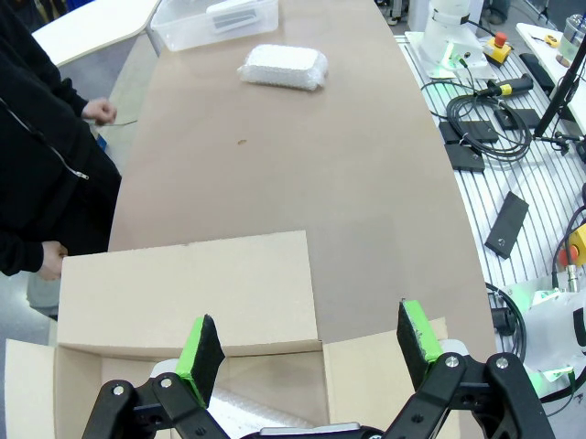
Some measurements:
Depth estimate for point 37,244, please. Answer: 551 mm
From this vantage point, how far off is point 527,344? Answer: 459 mm
Which object has the greater depth, point 451,82 or point 297,298? Answer: point 451,82
How far is point 233,198 located from point 89,72? Answer: 2668 mm
Point 233,198 — depth? Answer: 532 mm
depth from camera for point 439,278 Answer: 439 mm
the depth at point 89,72? Answer: 2241 mm
